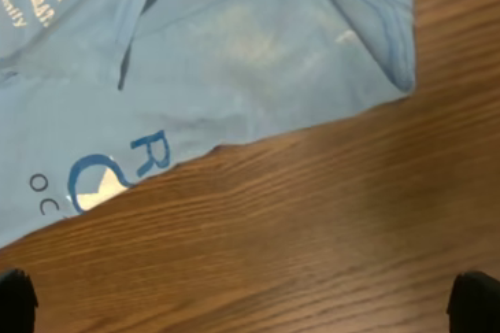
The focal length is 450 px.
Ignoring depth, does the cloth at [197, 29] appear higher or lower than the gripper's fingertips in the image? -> higher
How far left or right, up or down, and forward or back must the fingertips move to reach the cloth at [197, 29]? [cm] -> left 3.0, then up 1.0, then forward 22.3
